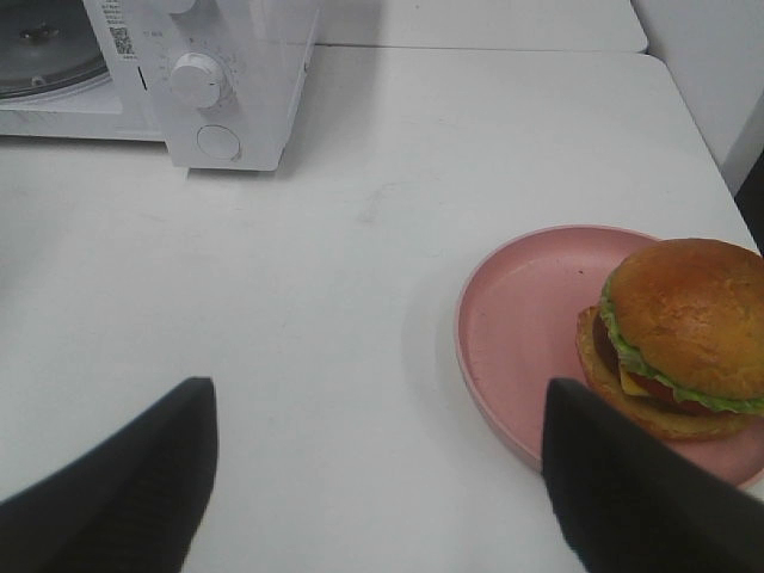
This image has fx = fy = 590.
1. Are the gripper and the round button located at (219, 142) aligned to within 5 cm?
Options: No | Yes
No
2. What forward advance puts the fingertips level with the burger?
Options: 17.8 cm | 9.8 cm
17.8 cm
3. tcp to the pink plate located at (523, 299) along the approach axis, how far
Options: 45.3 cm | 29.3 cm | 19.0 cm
29.3 cm
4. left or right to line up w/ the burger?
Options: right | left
right
